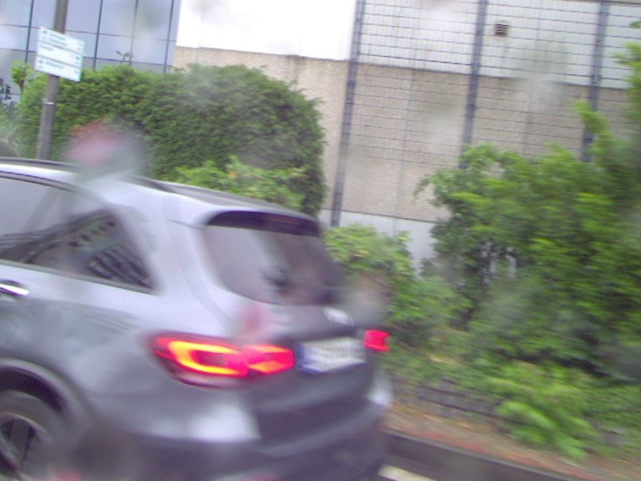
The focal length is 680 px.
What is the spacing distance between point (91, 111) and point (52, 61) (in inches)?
144

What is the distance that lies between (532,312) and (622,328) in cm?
75

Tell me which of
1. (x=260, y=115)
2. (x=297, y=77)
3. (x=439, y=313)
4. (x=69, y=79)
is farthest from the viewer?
(x=297, y=77)

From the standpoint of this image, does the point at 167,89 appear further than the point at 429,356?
Yes

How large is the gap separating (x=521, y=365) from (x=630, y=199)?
1.81 m

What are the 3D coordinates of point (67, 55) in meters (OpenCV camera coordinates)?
(-3.94, -2.76, 10.17)

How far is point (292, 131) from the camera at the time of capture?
11.9 meters

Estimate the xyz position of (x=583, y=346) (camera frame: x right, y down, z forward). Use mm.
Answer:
(2217, 866, 5931)

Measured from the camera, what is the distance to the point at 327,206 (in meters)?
14.1

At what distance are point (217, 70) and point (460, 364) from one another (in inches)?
312

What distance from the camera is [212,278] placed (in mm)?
2574

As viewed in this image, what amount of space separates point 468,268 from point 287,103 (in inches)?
162

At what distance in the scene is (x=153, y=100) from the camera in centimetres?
1271

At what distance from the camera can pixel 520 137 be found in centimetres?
1391

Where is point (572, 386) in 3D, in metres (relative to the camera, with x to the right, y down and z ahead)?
(2.12, 1.18, 5.89)

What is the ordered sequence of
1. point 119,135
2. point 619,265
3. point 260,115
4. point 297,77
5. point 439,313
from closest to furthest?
point 619,265, point 439,313, point 260,115, point 119,135, point 297,77

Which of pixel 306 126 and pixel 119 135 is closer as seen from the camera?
pixel 306 126

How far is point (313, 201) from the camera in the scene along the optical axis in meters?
12.3

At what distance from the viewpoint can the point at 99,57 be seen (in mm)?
10347

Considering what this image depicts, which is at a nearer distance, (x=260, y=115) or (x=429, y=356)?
(x=429, y=356)

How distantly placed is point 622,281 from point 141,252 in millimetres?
4470

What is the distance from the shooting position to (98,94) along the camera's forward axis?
44.0 ft

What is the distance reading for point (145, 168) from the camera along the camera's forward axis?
523 inches
